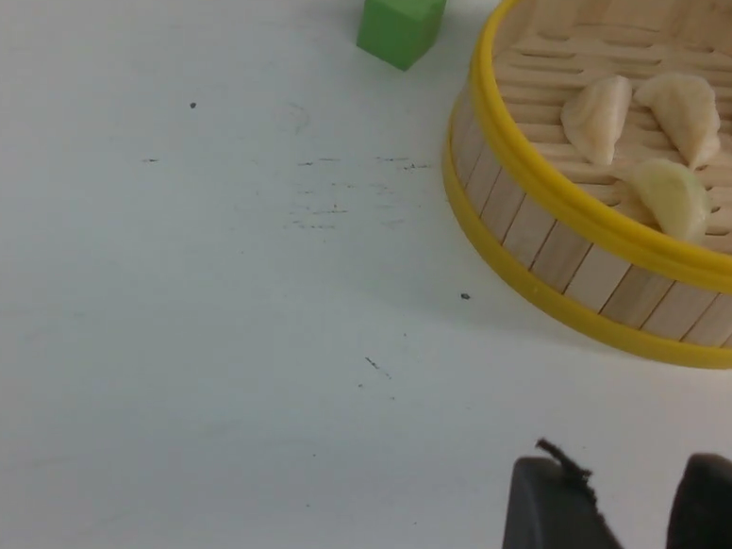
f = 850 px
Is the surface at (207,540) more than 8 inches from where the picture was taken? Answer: Yep.
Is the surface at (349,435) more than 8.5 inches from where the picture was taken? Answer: Yep.
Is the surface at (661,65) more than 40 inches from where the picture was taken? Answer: Nope.
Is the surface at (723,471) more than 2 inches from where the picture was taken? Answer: Yep.
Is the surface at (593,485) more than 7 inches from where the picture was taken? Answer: Yep.
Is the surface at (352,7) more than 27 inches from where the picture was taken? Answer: Nope.
